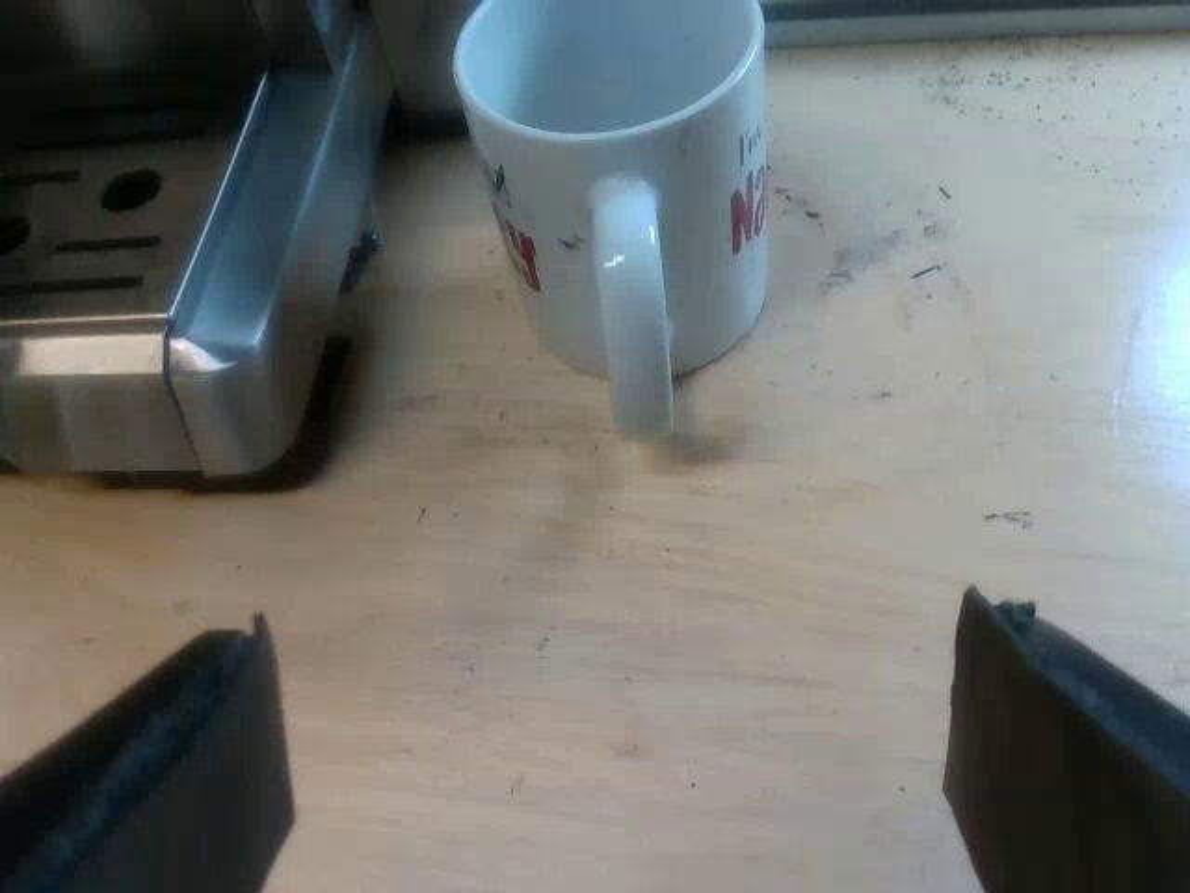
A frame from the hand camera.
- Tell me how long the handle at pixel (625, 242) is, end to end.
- 6.7 cm
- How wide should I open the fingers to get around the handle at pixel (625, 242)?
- 1.5 cm
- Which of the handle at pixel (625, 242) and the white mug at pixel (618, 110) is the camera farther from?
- the white mug
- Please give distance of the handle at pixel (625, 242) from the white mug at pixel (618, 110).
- 9.7 cm
